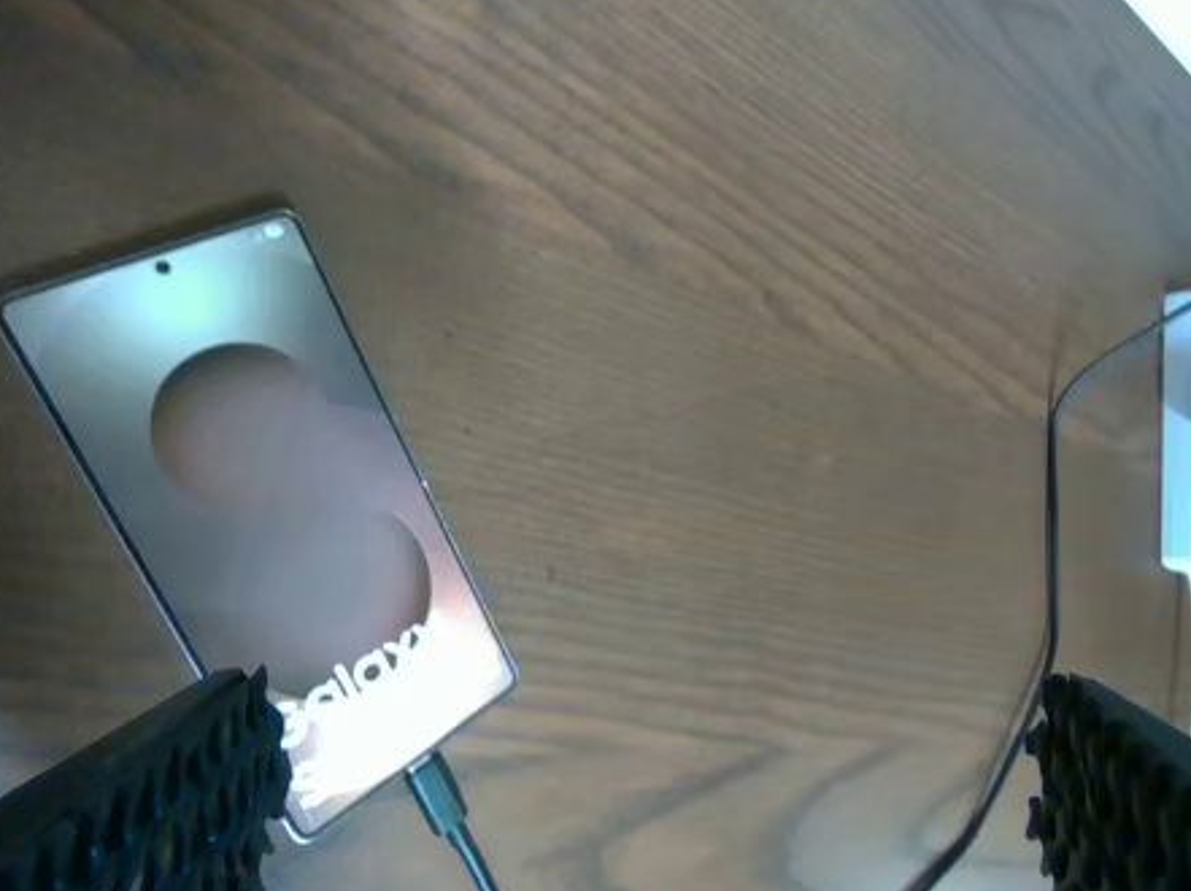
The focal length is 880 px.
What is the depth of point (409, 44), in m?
0.284
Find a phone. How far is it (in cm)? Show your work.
Position in the image: (182, 346)
Endpoints: (137, 253), (421, 754)
Apparent size = sqrt((421 - 137)**2 + (754 - 253)**2) = 576 px
Actual size ~ 15.9 cm
Distance from the camera = focal length * actual size / apparent size = 880 * 15.9 / 576 = 24.3 cm
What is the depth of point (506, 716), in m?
0.289
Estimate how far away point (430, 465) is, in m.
0.278
